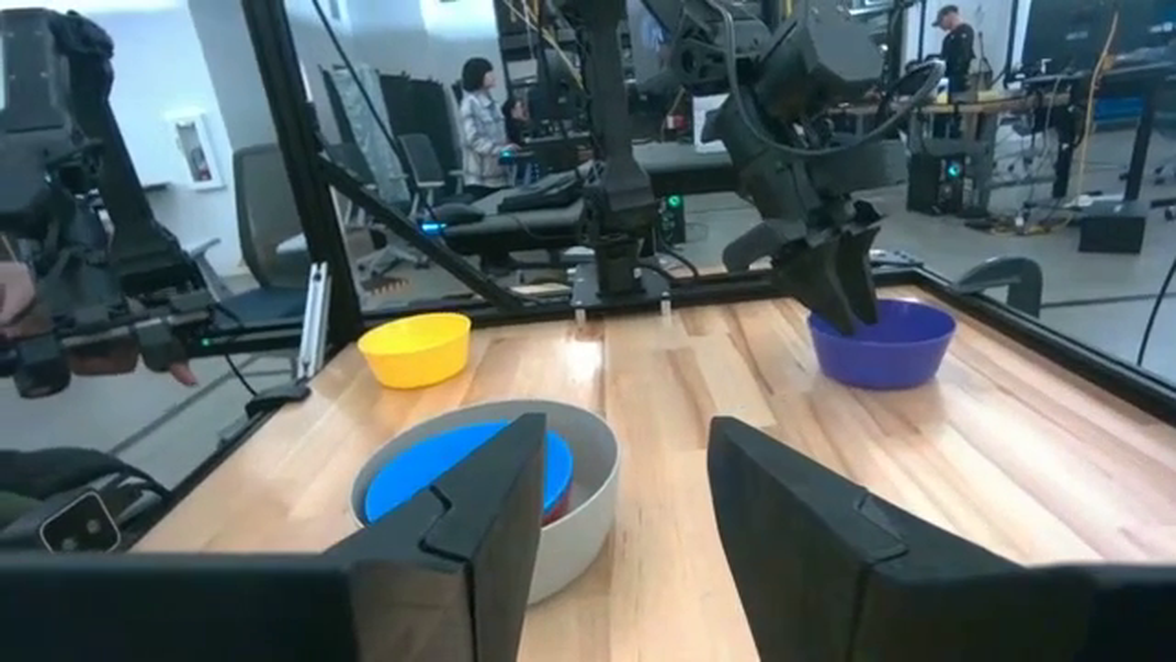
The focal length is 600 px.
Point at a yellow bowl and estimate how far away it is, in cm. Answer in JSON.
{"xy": [427, 355], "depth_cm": 60.2}
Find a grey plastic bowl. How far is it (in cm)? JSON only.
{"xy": [574, 536], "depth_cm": 30.2}
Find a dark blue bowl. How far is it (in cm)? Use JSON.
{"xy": [884, 359], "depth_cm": 48.3}
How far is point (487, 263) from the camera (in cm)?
117.3
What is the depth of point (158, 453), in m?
2.222
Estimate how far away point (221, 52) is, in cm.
391.6
